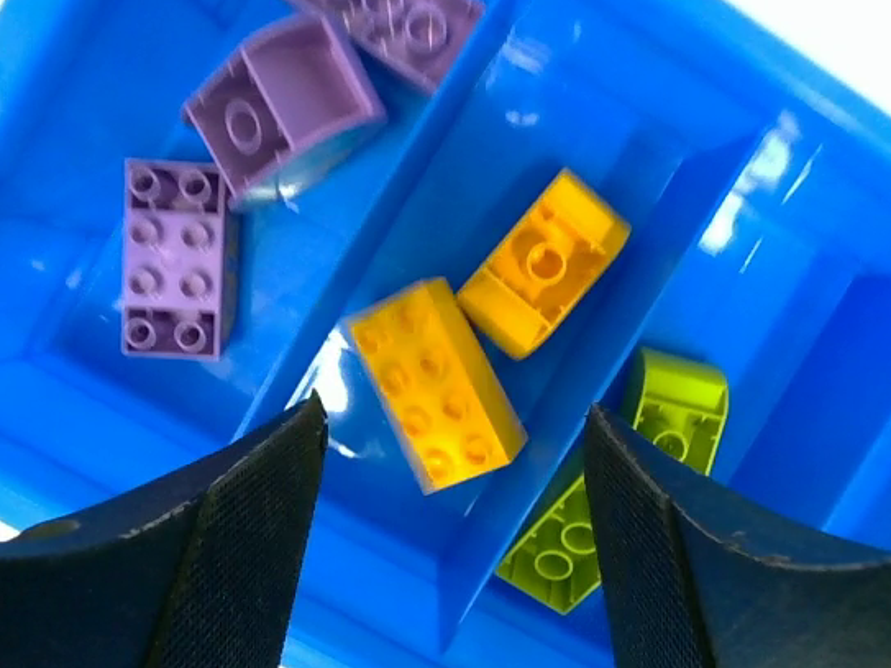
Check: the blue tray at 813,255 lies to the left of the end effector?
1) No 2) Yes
1

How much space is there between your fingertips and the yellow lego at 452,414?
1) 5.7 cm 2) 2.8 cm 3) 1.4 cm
1

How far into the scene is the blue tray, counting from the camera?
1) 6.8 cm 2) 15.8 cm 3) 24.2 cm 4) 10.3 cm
3

